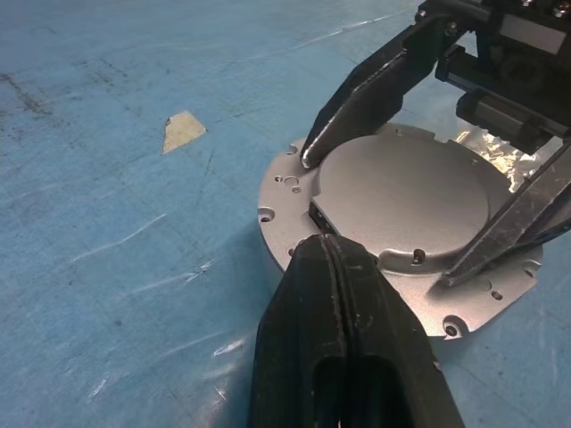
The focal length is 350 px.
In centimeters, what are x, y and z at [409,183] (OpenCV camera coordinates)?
(4.0, -1.0, 11.2)

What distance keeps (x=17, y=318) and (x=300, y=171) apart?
0.356 ft

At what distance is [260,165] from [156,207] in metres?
0.055

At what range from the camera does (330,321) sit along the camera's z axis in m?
0.064

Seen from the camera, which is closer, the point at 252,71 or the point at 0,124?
the point at 0,124

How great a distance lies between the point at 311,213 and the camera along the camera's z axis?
0.110 meters

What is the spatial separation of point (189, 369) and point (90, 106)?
0.162 meters

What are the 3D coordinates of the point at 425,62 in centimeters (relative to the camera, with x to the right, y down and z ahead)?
(5.4, -5.9, 13.5)

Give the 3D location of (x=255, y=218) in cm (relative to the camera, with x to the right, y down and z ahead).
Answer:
(-1.3, 0.1, 15.6)

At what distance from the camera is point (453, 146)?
0.414 ft

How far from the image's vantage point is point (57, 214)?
14.7cm

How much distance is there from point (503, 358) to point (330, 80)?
192 millimetres

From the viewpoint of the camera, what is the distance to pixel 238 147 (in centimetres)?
18.6

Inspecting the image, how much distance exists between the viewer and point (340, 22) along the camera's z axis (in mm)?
311

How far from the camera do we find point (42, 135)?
179 millimetres

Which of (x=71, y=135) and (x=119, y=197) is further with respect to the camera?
(x=71, y=135)

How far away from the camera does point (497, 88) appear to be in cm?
12.3

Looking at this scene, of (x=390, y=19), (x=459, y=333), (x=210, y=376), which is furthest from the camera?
(x=390, y=19)

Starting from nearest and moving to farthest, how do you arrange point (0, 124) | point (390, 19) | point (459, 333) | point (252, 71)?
point (459, 333) → point (0, 124) → point (252, 71) → point (390, 19)

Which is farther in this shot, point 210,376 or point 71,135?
point 71,135

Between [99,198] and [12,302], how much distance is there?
0.053 m

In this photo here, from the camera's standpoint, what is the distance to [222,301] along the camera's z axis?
128mm

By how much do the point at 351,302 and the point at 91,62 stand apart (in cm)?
24.3
